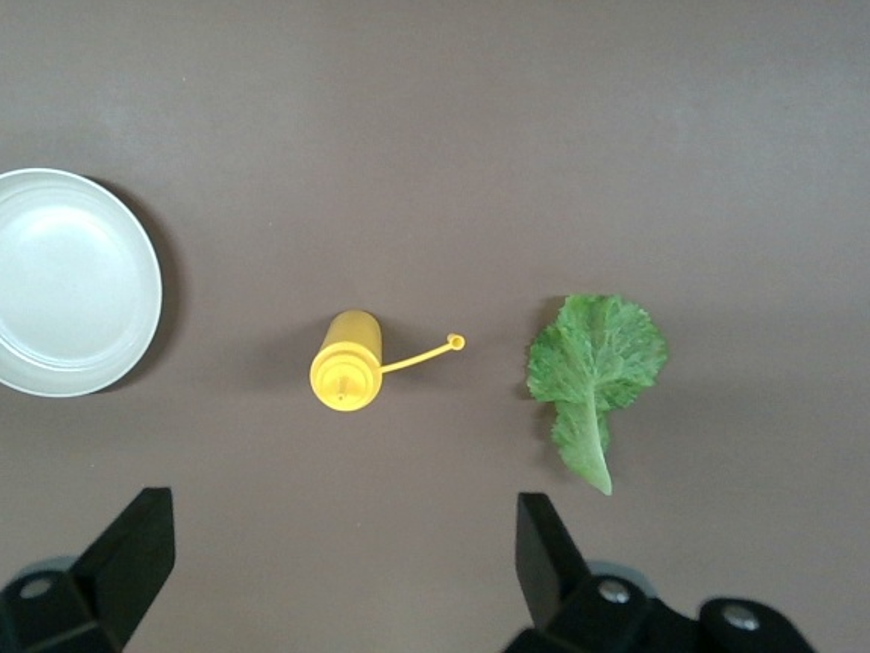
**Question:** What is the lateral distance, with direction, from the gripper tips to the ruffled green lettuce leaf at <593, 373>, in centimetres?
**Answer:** Maybe 19.0 centimetres right.

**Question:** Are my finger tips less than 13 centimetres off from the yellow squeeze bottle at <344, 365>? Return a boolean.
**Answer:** false

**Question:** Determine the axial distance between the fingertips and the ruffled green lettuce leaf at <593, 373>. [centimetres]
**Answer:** About 33.5 centimetres along the axis.

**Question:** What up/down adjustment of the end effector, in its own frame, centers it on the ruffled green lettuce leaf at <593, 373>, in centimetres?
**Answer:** It's 4.9 centimetres down in the gripper's frame.

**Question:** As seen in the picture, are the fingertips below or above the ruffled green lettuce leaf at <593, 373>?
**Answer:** The fingertips appear below the ruffled green lettuce leaf at <593, 373> in the picture.

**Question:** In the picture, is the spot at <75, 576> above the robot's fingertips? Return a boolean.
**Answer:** False.

